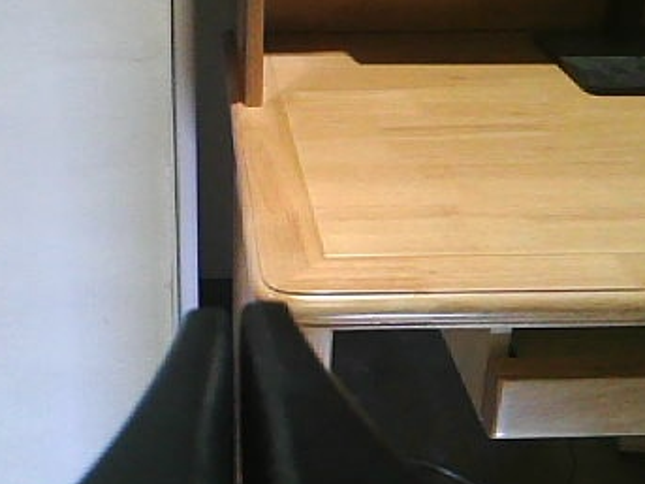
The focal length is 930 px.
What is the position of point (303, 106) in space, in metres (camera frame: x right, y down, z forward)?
(-0.016, -0.117, 0.801)

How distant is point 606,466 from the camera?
60.96 inches

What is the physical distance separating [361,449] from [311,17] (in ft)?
3.088

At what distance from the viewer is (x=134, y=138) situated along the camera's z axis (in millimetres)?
795

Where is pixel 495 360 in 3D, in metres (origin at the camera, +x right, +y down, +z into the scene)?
(0.106, 0.072, 0.605)

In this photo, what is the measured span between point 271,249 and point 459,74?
0.379 metres

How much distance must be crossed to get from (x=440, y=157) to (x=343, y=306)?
0.215 metres

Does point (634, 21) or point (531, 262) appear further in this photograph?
point (634, 21)

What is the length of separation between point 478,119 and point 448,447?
88.7 cm

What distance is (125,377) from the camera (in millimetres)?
918

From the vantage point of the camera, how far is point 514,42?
98.0 centimetres

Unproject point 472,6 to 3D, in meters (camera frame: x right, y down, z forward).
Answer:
(0.163, -0.254, 1.009)

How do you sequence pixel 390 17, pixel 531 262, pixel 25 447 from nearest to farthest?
pixel 531 262 → pixel 25 447 → pixel 390 17

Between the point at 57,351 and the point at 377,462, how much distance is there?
85.3 centimetres

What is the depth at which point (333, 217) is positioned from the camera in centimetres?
62.5

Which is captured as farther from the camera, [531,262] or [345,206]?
[345,206]

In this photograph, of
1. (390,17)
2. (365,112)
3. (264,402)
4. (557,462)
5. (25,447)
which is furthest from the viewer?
(557,462)

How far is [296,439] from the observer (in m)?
0.086

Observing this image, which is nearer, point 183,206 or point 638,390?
point 638,390

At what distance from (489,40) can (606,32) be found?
4.62 inches

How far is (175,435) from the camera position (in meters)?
0.086

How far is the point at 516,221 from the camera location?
0.635 metres

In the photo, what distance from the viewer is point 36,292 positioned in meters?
0.858
